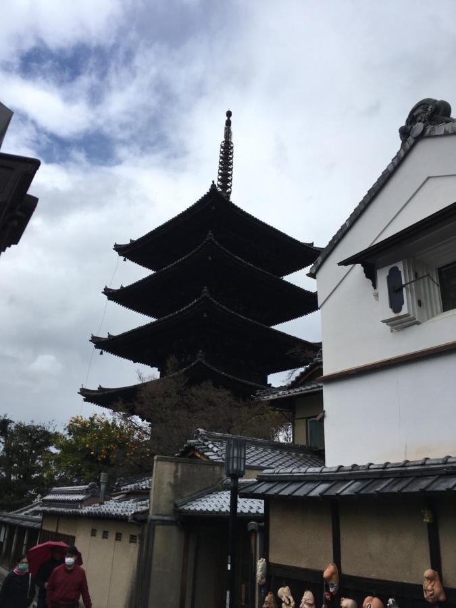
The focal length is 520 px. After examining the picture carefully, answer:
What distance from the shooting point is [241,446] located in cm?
746

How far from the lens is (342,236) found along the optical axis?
31.7ft

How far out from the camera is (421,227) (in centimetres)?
761

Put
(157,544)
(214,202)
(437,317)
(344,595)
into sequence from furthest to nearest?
(214,202) > (157,544) > (437,317) > (344,595)

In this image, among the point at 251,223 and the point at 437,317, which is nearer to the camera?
the point at 437,317

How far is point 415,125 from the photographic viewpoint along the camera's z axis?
8.77 meters

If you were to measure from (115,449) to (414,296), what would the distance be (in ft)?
66.8

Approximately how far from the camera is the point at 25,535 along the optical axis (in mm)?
22172

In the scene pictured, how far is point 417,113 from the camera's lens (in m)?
9.12

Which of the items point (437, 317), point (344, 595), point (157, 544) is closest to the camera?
point (344, 595)

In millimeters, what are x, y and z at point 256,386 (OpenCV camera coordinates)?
(1399, 4047, 25578)

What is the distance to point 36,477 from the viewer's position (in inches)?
1422

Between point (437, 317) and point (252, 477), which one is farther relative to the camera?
point (252, 477)

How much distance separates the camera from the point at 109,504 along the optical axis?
14789 millimetres

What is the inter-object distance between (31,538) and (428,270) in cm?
1923

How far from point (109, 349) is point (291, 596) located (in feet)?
79.1

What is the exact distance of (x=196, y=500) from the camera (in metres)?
11.0

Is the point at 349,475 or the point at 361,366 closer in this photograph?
the point at 349,475

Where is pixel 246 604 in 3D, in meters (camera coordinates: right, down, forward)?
(0.34, 5.40, 9.33)

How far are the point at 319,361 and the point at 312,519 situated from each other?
28.2 ft

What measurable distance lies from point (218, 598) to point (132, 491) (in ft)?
17.7

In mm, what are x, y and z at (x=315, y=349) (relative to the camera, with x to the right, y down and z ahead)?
(4685, 2451, 27891)

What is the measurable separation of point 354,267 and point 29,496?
34068 mm
